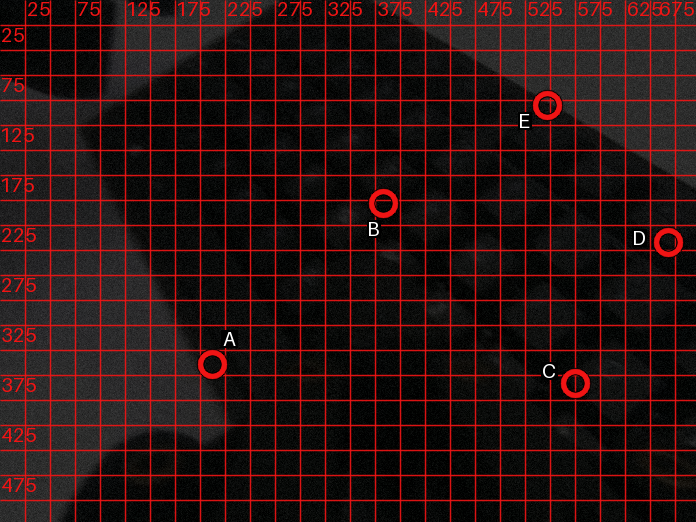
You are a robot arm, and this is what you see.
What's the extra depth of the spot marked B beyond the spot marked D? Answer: 21 mm
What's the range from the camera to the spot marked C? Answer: 102 mm
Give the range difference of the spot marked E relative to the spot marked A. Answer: 22 mm
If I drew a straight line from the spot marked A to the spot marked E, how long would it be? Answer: 125 mm
